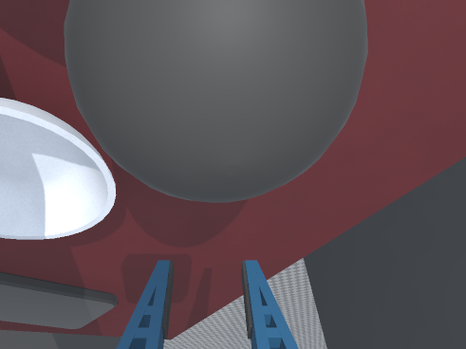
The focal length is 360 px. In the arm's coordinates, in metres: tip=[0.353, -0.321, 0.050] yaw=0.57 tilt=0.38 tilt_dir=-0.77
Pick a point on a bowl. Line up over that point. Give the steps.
Bowl: at (20, 172)
Where the gripper would land: (196, 155)
Offset right in the image ≈ -0.075 m
Offset up in the image ≈ 0.001 m
Image right, in the arm's axes = (cos(yaw), sin(yaw)) = (cos(0.57), sin(0.57)) = (0.842, 0.540)
Image up, in the arm's axes = (-sin(yaw), cos(yaw)) = (-0.540, 0.842)
Move = offset right × image right + offset up × image up = -0.075 × (0.842, 0.540) + 0.001 × (-0.540, 0.842) = (-0.064, -0.040) m
Goal = tip + move = (0.353, -0.321) + (-0.064, -0.040) = (0.289, -0.361) m
Distance to move = √((-0.064)² + (-0.040)²) = 0.075 m
Lined up before moving (within 0.02 m)? 0.075 ≥ 0.02, so no
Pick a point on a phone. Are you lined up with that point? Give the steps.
Phone: at (21, 298)
Where the gripper would land: (196, 155)
Offset right in the image ≈ -0.125 m
Offset up in the image ≈ -0.125 m
Image right, in the arm's axes = (cos(yaw), sin(yaw)) = (cos(0.57), sin(0.57)) = (0.842, 0.540)
Image up, in the arm's axes = (-sin(yaw), cos(yaw)) = (-0.540, 0.842)
Move = offset right × image right + offset up × image up = -0.125 × (0.842, 0.540) + (-0.125) × (-0.540, 0.842) = (-0.038, -0.173) m
Goal = tip + move = (0.353, -0.321) + (-0.038, -0.173) = (0.315, -0.494) m
Distance to move = √((-0.038)² + (-0.173)²) = 0.177 m
Lined up (within 0.02 m)? 0.177 ≥ 0.02, so no
